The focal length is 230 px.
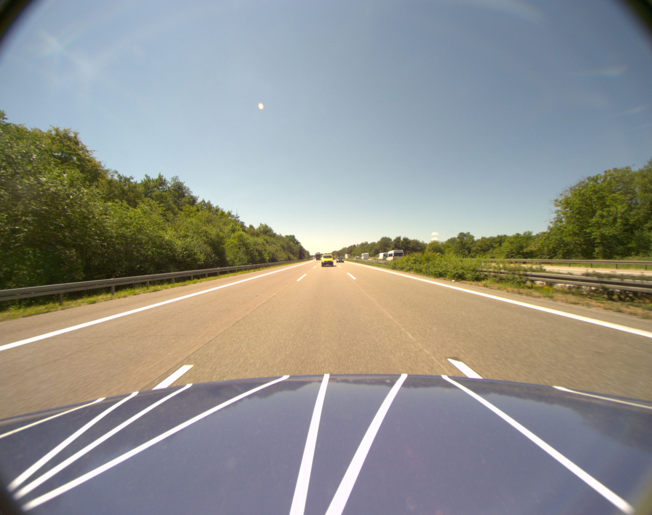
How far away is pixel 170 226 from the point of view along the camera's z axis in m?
28.4

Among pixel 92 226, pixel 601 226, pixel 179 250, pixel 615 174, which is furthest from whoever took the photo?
pixel 615 174

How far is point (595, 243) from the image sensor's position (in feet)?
94.2

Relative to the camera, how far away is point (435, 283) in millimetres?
13047

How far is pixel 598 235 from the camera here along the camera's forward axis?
26948mm

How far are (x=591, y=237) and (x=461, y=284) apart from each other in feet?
95.8

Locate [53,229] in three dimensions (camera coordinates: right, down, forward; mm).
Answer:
(-14972, -1668, 12519)

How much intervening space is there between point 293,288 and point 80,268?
12916 mm

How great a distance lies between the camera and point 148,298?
10068 mm

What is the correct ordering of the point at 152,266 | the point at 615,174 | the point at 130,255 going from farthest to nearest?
the point at 615,174 > the point at 152,266 > the point at 130,255

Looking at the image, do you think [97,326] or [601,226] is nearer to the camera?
[97,326]

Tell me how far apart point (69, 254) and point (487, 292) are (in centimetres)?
2454

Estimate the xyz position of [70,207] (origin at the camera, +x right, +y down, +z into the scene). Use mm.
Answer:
(-13846, -2837, 12349)

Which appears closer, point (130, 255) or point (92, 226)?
point (92, 226)

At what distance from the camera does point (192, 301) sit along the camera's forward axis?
9072mm

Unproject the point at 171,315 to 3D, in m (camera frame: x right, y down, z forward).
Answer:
(-4.76, 1.68, 7.00)

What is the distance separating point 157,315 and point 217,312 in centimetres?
179

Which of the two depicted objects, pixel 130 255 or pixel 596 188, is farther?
pixel 596 188

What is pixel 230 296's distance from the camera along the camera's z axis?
10178 millimetres

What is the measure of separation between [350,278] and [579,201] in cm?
3431

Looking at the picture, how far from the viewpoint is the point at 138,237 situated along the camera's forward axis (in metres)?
17.5

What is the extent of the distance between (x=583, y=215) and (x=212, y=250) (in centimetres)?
4829

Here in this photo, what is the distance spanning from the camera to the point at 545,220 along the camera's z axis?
132 ft
